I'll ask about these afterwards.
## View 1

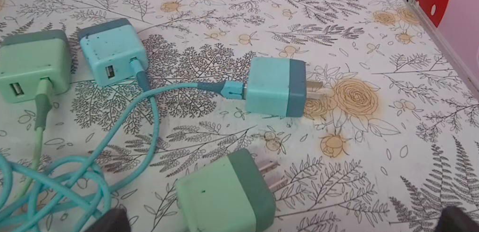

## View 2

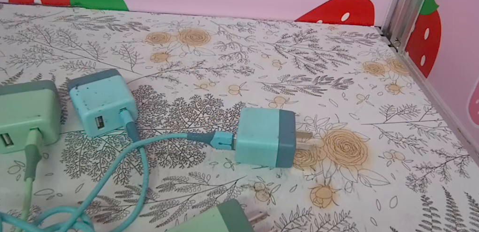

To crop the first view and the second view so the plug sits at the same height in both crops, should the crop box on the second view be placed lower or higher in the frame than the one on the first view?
Lower.
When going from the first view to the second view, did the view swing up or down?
Up.
